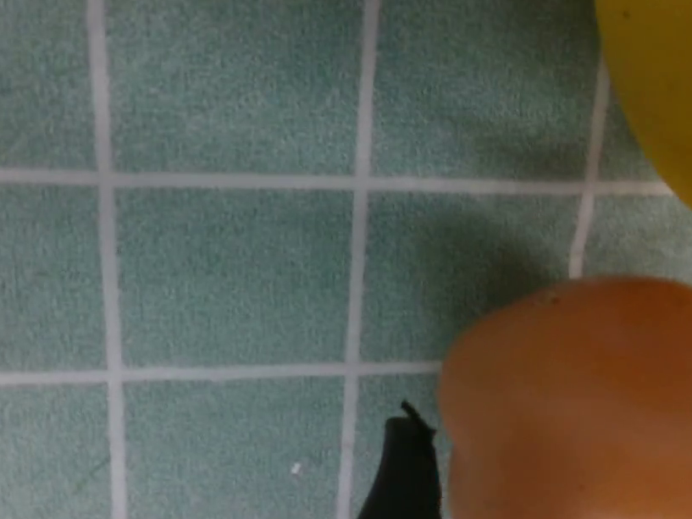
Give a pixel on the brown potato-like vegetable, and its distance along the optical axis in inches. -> x=630, y=443, 5 in
